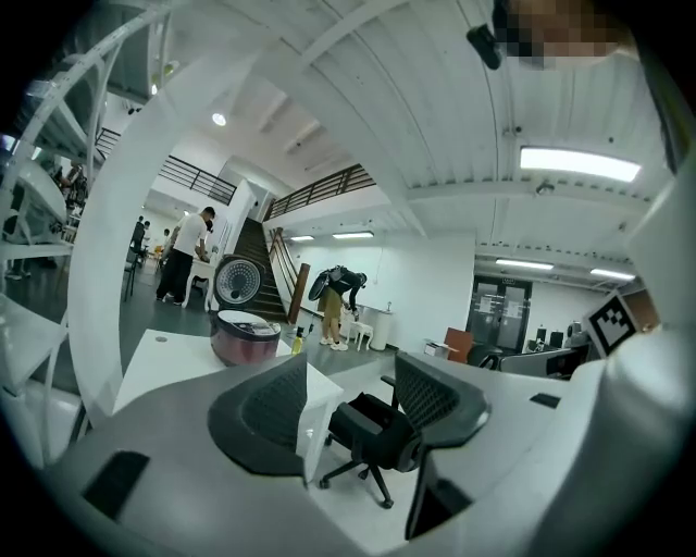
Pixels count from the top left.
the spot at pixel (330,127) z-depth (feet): 4
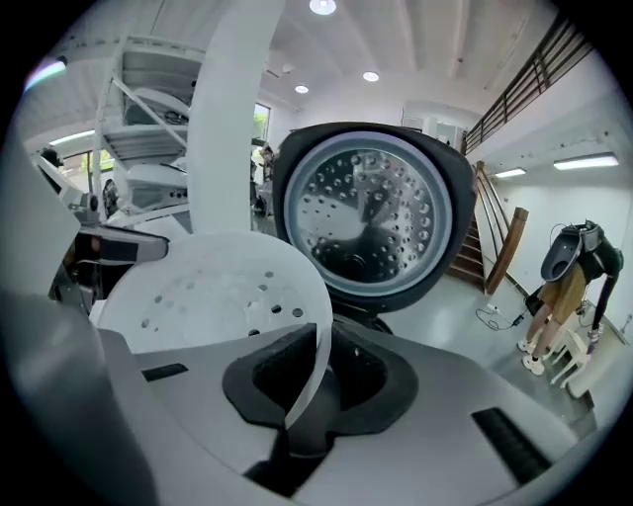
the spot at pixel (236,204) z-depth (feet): 2
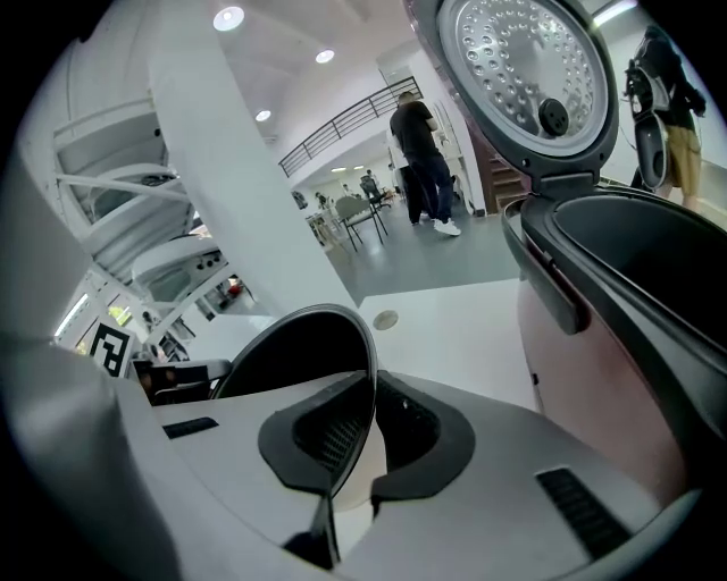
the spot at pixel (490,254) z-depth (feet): 4
